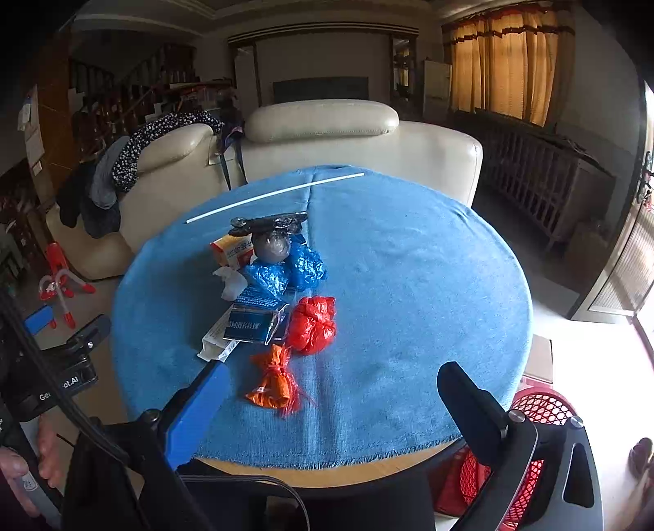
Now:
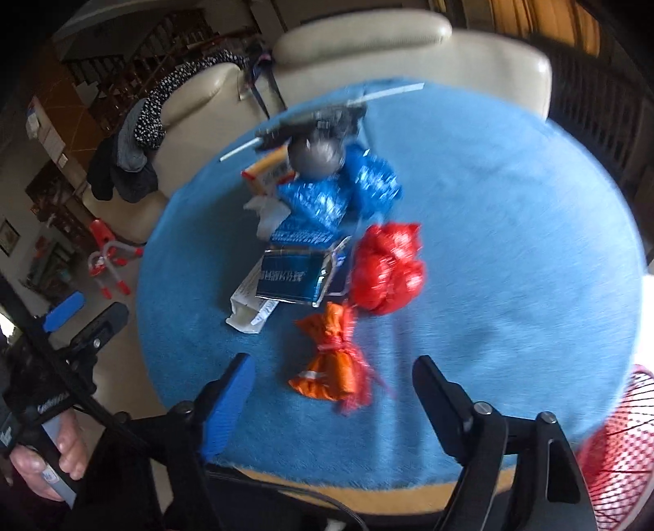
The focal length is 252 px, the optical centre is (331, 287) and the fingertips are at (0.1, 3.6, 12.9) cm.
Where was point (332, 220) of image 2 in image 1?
[278, 292]
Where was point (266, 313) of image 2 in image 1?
[229, 349]
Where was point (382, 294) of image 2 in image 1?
[307, 341]
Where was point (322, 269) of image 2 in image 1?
[271, 322]
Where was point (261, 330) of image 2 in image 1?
[225, 361]
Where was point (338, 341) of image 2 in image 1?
[279, 369]
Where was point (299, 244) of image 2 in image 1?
[256, 306]
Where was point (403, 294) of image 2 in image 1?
[321, 341]
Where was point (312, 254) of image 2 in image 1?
[265, 313]
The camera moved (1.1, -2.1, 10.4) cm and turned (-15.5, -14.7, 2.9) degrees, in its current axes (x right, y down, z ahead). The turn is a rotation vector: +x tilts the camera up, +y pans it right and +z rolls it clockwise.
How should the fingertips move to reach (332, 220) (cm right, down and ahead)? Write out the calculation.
Same point in image 1: (278, 292)
Lens distortion: too large to triangulate
Depth by eye ≈ 20.1 cm
Right of the camera ≈ 0.1 cm
Down from the camera ≈ -5.5 cm
From the fingertips = (right, down, depth) − fingertips = (0.1, -5.5, 20.1) − (0.1, 3.6, 12.9) = (0.0, -9.1, 7.2) cm
Between the fingers? no
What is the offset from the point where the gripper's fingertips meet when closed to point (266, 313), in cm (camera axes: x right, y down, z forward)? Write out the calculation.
Same point in image 1: (229, 349)
Lens distortion: too large to triangulate
Depth by eye ≈ 21.4 cm
Right of the camera ≈ -5.7 cm
Down from the camera ≈ 2.2 cm
From the fingertips = (right, down, depth) − fingertips = (-5.7, 2.2, 21.4) − (0.1, 3.6, 12.9) = (-5.8, -1.4, 8.5) cm
Between the fingers? no
